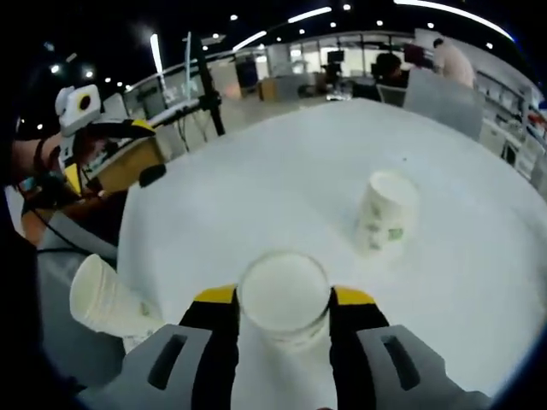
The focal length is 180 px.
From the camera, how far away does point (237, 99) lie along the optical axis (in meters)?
5.087

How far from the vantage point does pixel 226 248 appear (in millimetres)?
221

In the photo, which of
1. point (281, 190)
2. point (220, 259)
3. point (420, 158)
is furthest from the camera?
point (420, 158)

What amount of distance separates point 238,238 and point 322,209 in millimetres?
120

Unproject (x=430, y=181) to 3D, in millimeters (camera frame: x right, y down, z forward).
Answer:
(284, -51, 261)

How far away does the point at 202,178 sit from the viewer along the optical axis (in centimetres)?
36.3

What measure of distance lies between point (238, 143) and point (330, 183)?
313mm

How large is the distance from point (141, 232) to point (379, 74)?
5214 millimetres

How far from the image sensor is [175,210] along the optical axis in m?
0.297

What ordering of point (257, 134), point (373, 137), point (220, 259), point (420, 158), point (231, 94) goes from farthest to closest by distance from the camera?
point (231, 94) → point (257, 134) → point (373, 137) → point (420, 158) → point (220, 259)

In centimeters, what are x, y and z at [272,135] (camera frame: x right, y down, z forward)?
(-3.0, -20.8, 49.0)

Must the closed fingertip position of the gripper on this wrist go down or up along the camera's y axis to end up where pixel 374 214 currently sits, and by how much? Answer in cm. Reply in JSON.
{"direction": "up", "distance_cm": 4.9}

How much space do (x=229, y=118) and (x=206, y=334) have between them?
470.0cm

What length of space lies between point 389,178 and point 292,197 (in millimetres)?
153

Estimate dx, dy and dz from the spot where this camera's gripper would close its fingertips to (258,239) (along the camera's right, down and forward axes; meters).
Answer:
(-0.042, -0.016, 0.097)

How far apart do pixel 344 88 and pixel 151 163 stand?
15.490 feet

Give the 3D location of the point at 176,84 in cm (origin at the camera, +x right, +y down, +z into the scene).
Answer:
(-331.9, -388.3, 394.7)

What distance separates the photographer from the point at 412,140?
0.398 m

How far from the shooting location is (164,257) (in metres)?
0.218

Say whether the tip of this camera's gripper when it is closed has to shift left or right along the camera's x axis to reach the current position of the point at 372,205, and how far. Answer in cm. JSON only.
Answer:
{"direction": "right", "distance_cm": 6.9}

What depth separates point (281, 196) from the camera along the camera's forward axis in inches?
11.05

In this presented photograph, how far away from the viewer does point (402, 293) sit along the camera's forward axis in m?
0.143

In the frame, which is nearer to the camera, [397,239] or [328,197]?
[397,239]

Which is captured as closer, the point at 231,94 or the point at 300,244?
the point at 300,244

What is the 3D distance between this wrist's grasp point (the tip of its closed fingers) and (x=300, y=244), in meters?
0.085

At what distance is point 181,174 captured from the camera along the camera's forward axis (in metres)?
0.404
